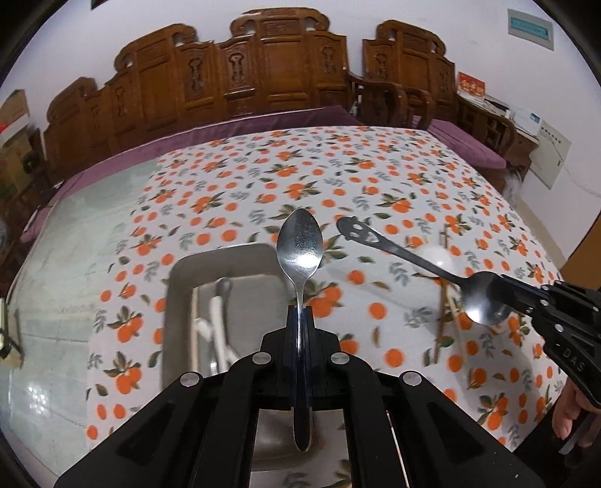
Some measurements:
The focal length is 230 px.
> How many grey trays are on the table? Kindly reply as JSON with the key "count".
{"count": 1}
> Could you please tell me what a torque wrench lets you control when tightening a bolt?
The amount of torque applied
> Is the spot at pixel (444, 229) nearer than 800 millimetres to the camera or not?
yes
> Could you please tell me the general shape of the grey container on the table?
Rectangular with rounded corners
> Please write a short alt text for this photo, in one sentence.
A black gripper at a table with a patterned cloth, with spoons and a grey tray in view.
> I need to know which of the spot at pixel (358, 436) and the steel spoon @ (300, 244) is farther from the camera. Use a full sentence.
Between the spot at pixel (358, 436) and the steel spoon @ (300, 244), the object deeper in the scene is the steel spoon @ (300, 244).
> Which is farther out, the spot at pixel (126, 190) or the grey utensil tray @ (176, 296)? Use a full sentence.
Seen from the camera, of the spot at pixel (126, 190) and the grey utensil tray @ (176, 296) the further one is the spot at pixel (126, 190).
